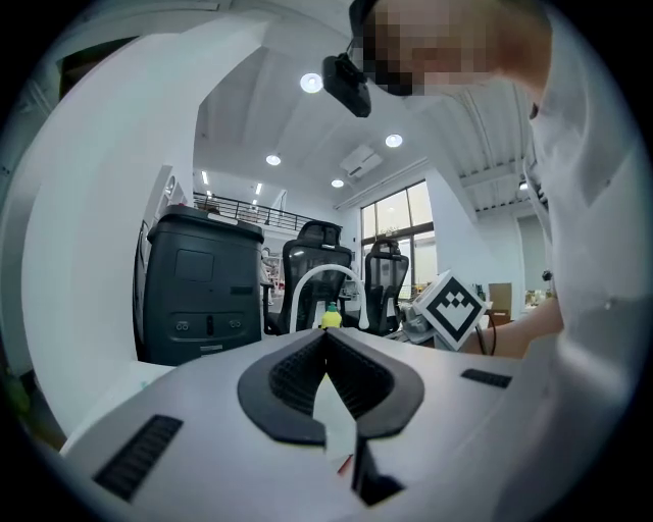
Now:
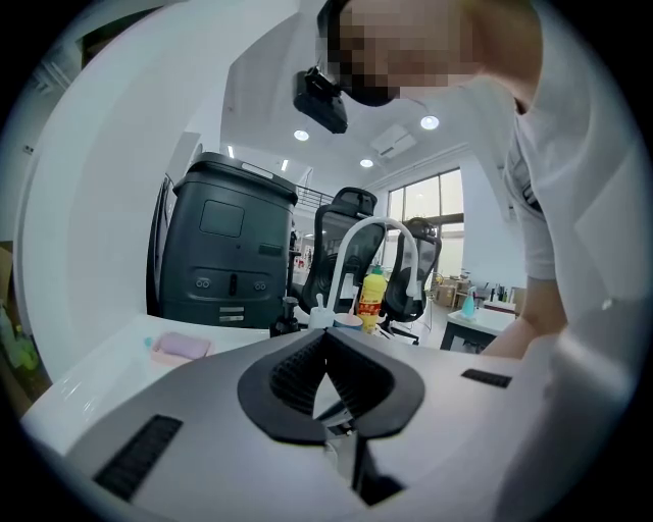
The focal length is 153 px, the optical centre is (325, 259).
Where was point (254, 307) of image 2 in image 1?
[232, 343]
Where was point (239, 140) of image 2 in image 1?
[212, 165]
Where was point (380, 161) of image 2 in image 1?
[349, 180]
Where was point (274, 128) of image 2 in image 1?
[247, 154]
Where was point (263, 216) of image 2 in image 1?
[232, 259]
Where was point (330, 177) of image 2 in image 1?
[303, 198]
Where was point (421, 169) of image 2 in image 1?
[389, 185]
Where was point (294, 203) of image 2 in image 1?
[261, 241]
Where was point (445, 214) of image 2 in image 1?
[416, 224]
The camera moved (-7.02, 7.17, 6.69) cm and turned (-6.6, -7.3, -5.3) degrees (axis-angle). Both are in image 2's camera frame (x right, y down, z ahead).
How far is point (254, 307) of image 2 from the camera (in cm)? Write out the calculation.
In image 1: (232, 343)
Lens distortion: too large to triangulate
Estimated depth ≈ 61.1 cm
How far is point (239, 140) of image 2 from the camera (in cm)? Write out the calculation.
In image 1: (212, 165)
Lens distortion: too large to triangulate
Estimated depth ≈ 429.6 cm
